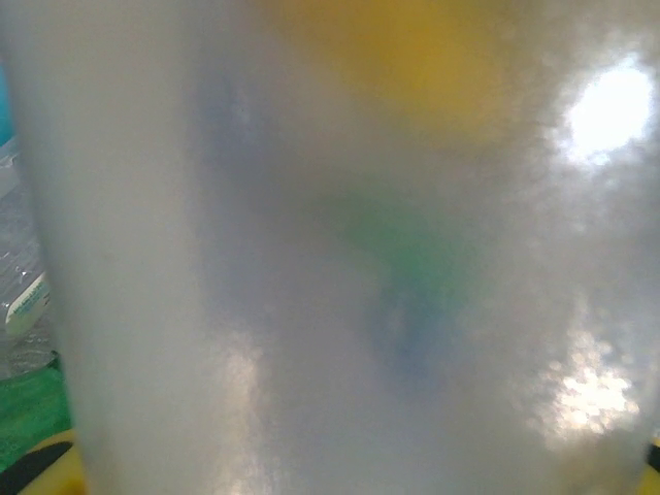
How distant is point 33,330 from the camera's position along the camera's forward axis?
217 millimetres

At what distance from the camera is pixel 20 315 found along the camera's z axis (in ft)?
0.619

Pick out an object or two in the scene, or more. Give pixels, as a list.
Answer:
- frosted bottle (330, 310)

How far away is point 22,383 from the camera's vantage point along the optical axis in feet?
0.661

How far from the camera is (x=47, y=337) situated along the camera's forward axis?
0.218m

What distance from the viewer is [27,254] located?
18.5cm

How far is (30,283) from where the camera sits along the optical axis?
0.187m

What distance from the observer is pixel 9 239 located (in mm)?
183

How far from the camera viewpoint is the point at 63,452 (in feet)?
0.205

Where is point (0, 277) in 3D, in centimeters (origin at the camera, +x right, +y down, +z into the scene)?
(-14.8, 1.3, 17.7)
